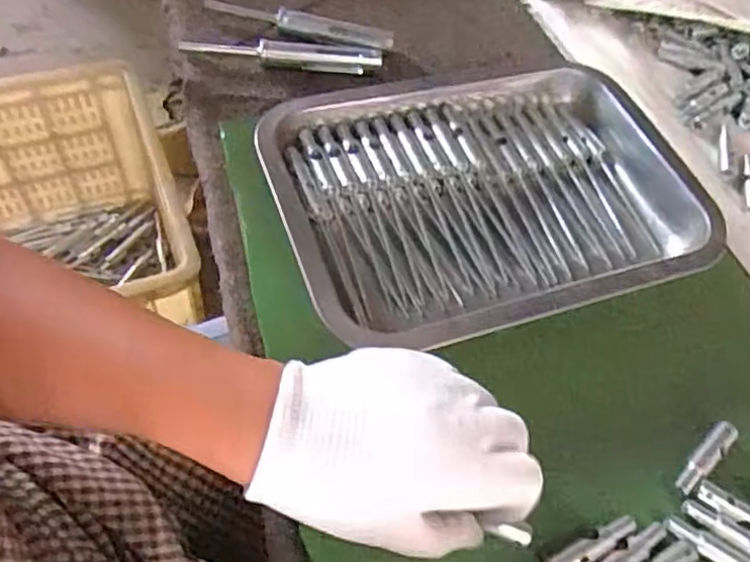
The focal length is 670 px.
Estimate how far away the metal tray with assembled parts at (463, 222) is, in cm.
41.7
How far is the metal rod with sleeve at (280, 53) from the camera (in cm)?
48.4
